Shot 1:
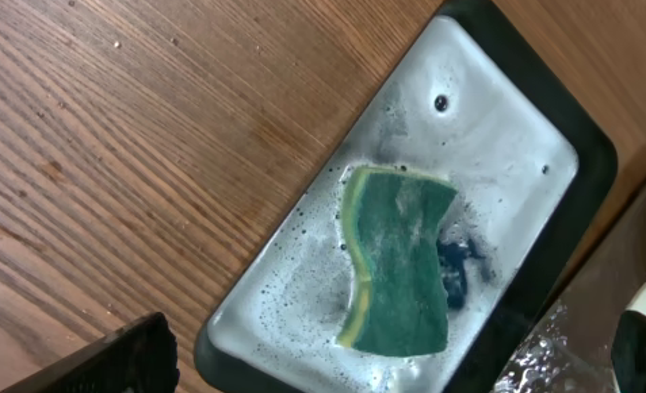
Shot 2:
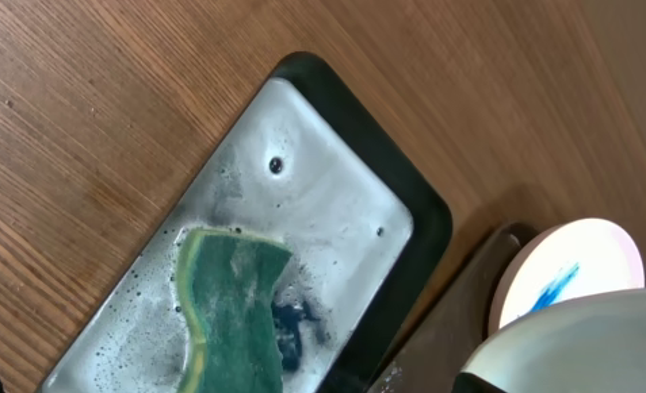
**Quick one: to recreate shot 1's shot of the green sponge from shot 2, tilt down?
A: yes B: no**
A

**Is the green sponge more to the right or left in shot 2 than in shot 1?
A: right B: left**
B

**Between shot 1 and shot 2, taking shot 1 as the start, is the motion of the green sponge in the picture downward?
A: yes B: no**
A

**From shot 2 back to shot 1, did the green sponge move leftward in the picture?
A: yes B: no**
B

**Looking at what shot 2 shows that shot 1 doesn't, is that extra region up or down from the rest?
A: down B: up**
B

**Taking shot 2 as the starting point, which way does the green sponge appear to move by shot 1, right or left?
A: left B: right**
B

